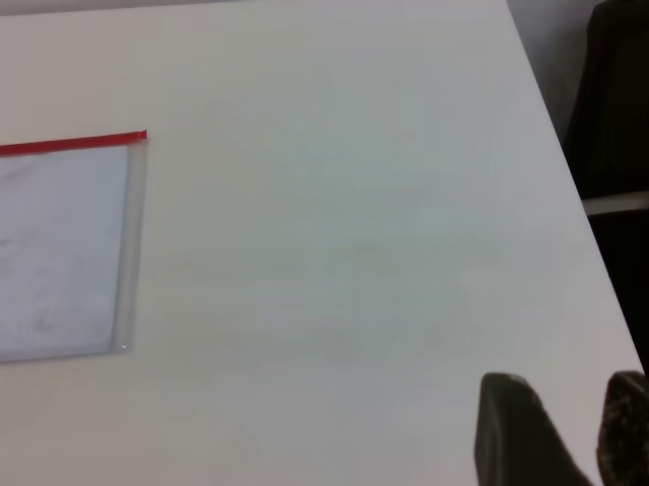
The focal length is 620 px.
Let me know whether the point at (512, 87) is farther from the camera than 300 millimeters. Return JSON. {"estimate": true}
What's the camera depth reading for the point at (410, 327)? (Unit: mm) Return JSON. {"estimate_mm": 516}
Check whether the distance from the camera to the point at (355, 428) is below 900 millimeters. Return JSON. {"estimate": true}
